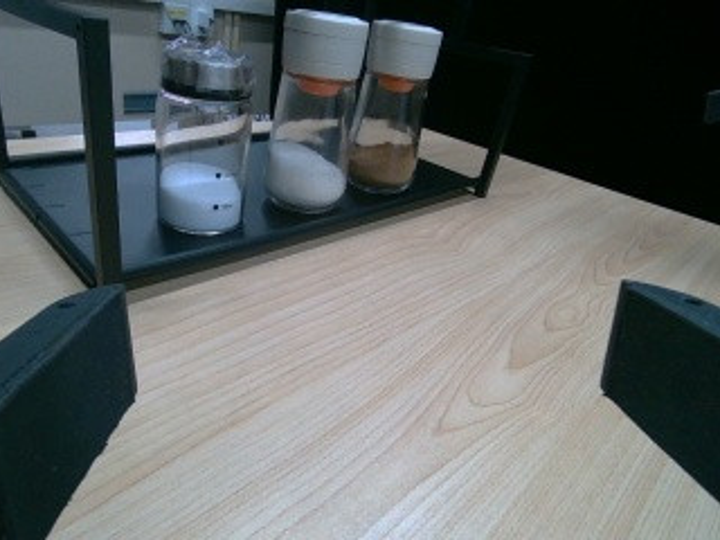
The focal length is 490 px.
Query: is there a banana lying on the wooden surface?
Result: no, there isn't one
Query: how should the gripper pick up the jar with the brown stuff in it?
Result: gently grip its sides and keep it upright
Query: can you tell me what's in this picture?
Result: three clear jars with white or brown contents stand on a black rack on a light wood table, with two dark gripper fingers in the foreground.
Query: How far is the shaker at (201,140) from where the picture was taken? Reply in plain English.
Result: The depth is 30.6 centimeters.
Query: Please estimate how far the shaker at (201,140) lies from the spot at pixel (201,291). Reply in plain English.
Result: About 9.8 centimeters, straight-line.
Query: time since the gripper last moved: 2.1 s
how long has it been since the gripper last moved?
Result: 2.1 s
